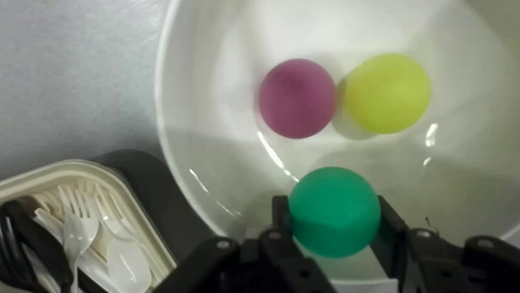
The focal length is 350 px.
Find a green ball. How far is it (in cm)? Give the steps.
Location: (334, 208)
Edges: (329, 167), (340, 257)
Apparent size = √((340 − 329)² + (257 − 167)²) = 91 px
True size ≈ 3.9 cm
Depth = focal length × true size / apparent size = 350 × 3.9 / 91 = 15.0 cm
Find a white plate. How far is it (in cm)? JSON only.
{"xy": [466, 173], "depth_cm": 18.8}
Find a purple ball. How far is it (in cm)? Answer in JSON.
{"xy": [296, 99], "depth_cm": 18.2}
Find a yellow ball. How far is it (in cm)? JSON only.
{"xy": [387, 96], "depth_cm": 17.0}
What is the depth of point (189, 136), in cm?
17.0
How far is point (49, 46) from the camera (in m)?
0.203
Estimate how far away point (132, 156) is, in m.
0.237
